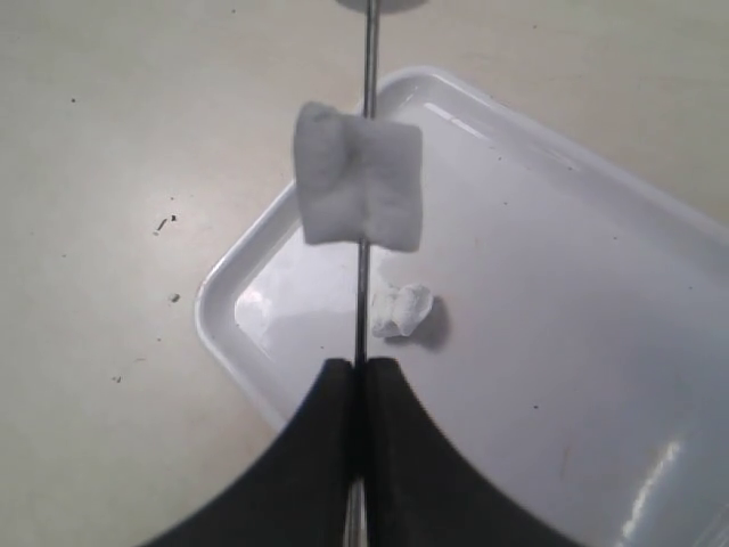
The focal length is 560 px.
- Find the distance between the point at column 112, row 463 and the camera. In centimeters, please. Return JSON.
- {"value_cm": 29.5}
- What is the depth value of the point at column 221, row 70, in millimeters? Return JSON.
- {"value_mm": 369}
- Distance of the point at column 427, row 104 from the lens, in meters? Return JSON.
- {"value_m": 0.308}
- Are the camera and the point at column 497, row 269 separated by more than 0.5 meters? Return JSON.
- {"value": false}
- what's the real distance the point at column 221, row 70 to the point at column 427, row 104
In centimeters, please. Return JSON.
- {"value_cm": 14.7}
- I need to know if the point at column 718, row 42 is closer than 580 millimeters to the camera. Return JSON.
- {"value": true}
